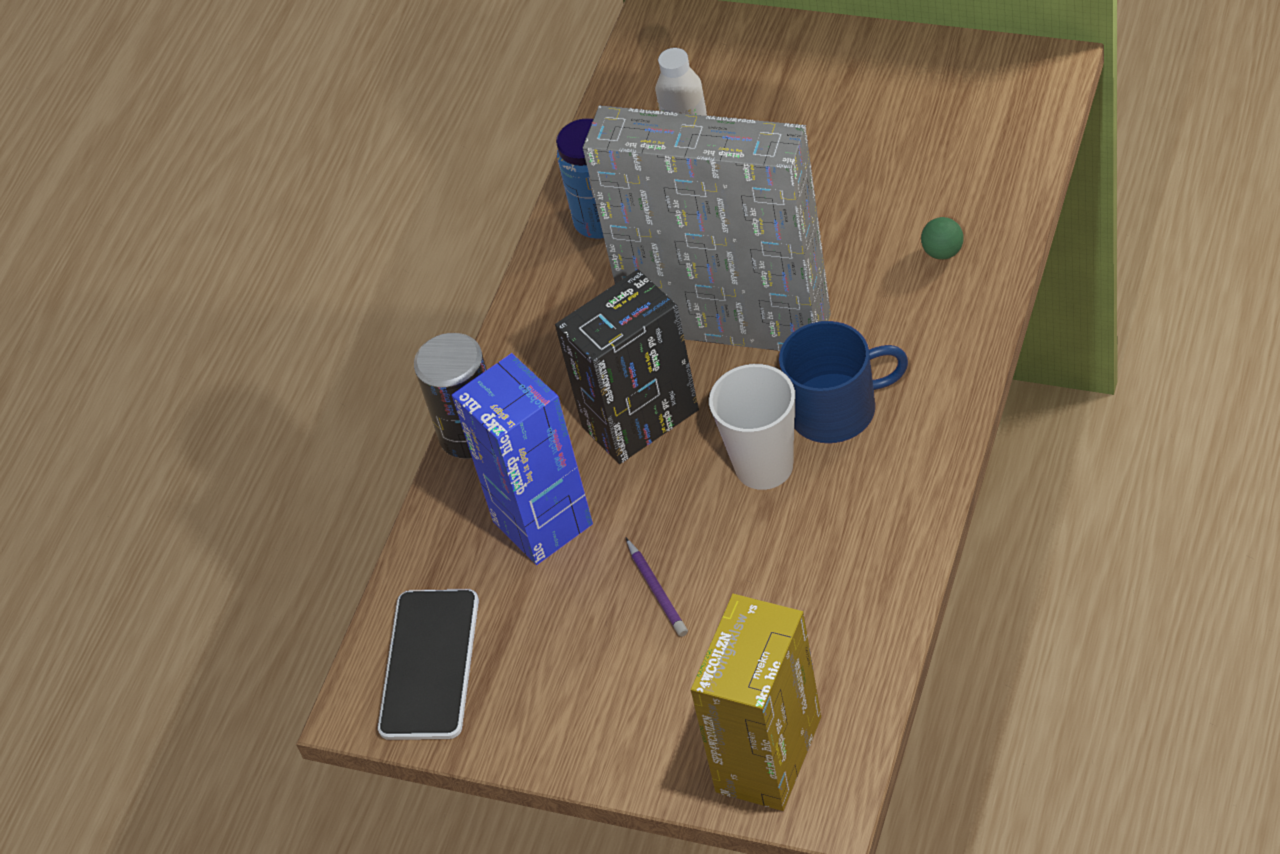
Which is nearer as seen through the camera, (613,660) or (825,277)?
(613,660)

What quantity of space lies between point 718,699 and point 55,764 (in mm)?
1265

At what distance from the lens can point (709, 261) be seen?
2.478 meters

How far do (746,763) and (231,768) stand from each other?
105.6 centimetres

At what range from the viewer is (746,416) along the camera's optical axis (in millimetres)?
2460

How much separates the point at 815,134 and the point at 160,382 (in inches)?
44.65

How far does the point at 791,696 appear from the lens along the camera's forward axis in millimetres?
2187

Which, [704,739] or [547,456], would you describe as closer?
[704,739]

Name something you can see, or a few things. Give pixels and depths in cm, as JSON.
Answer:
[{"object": "ball", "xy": [942, 238], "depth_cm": 257.1}]

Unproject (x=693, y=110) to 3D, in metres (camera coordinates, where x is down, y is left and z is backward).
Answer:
(-0.328, -0.055, -2.678)

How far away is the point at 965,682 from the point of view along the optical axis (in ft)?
9.846

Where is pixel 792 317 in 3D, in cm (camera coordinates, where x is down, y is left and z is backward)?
(-10.6, -14.8, -251.2)

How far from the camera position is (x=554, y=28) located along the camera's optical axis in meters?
3.779

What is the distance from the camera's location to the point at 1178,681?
9.713 feet

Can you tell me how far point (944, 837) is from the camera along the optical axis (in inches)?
113.48

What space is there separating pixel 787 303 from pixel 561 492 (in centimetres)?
29.7

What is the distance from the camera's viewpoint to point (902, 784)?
293.1 cm

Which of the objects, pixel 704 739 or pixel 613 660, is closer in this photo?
pixel 704 739
